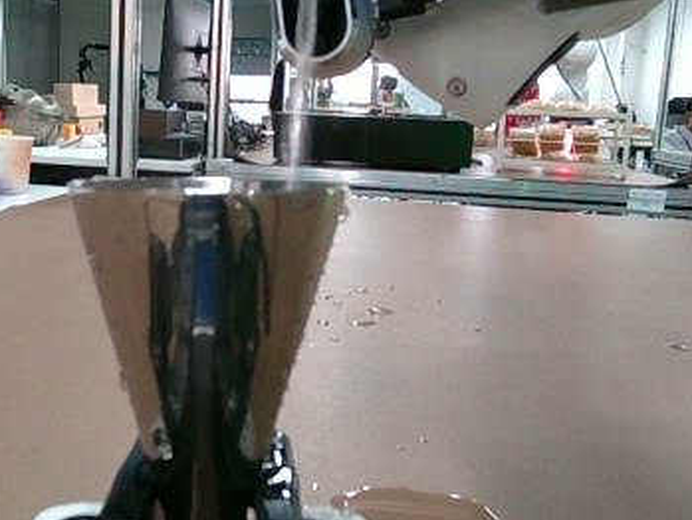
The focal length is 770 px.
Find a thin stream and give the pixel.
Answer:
(304, 38)

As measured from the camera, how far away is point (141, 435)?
0.383 feet

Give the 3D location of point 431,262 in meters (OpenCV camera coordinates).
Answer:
(0.082, 0.002, 0.779)

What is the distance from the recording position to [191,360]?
0.105 m

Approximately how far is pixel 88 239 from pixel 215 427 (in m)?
0.033

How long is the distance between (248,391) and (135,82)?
3.975 ft

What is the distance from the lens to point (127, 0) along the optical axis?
3.897ft

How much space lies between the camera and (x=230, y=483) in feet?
0.385

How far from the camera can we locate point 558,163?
2135mm

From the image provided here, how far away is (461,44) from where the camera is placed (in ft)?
0.779

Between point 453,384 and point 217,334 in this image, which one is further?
point 453,384

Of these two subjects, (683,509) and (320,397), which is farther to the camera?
(320,397)

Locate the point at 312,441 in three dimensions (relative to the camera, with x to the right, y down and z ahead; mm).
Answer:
(-16, 81, 352)

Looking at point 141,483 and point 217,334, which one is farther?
point 141,483

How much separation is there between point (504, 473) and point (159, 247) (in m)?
0.273

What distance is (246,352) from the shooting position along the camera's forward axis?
0.106m

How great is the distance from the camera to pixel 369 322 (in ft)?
1.808

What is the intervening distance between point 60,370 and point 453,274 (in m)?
0.414
